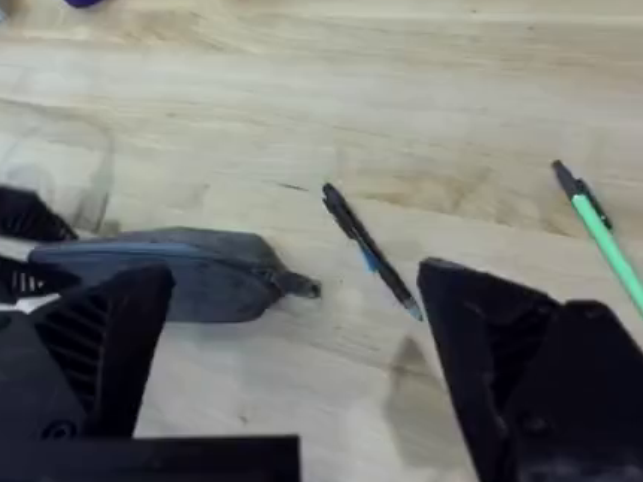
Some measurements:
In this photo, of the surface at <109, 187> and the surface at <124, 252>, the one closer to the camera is the surface at <124, 252>.
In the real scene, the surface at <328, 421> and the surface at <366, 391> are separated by 3.9 cm, point to point.
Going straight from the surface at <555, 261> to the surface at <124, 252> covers 33.6 cm.
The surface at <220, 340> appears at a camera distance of 49.4 cm.
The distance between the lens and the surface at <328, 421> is 44.5 cm.
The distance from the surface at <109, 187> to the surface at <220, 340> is 22.4 cm.
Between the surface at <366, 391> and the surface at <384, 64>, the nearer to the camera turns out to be the surface at <366, 391>.
